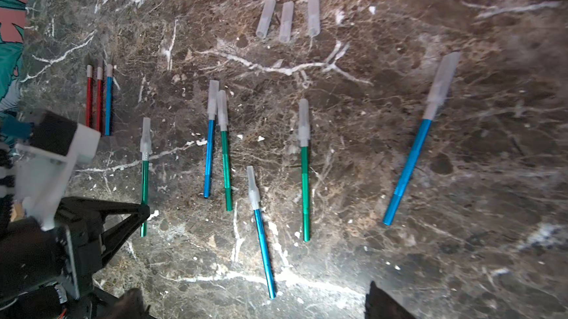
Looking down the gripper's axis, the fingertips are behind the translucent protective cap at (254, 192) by 6.2 in.
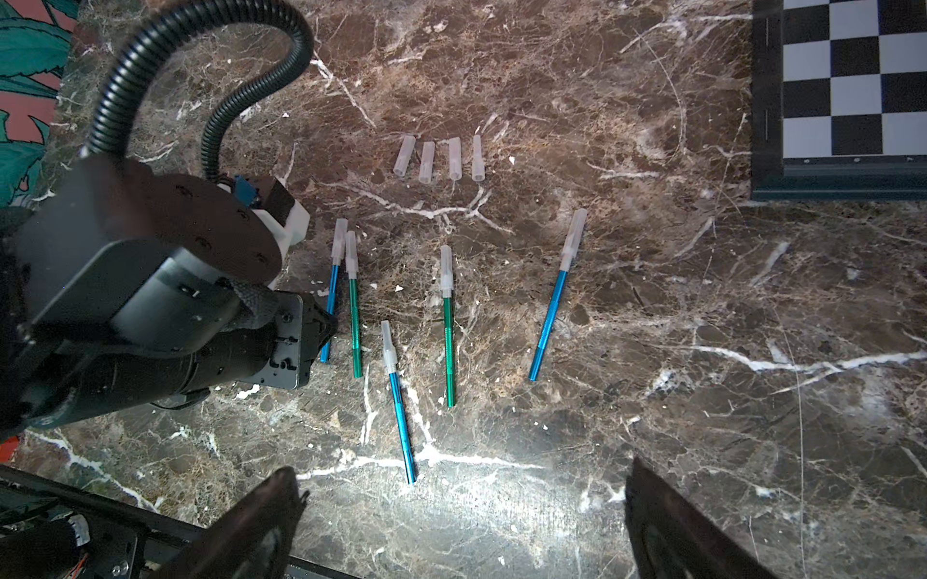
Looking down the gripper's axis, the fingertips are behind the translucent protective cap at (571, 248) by 8.3 in.
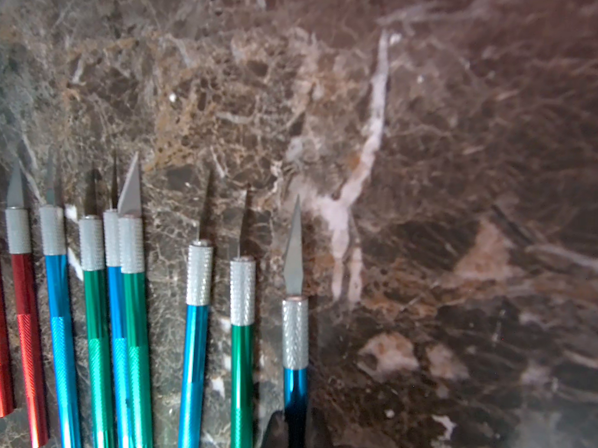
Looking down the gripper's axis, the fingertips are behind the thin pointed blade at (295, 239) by 0.9 in.
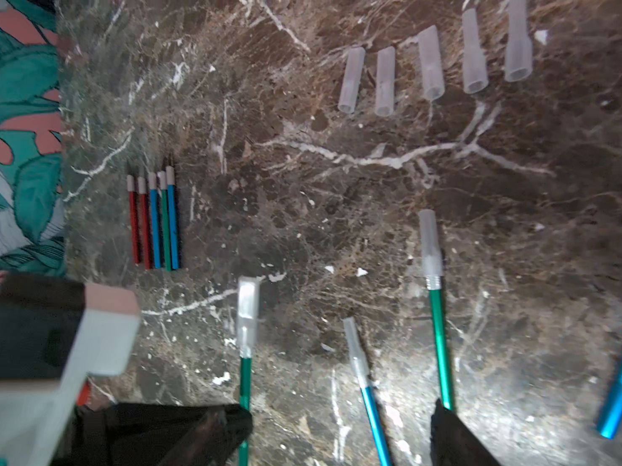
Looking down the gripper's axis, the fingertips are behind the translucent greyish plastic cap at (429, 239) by 4.1 in.
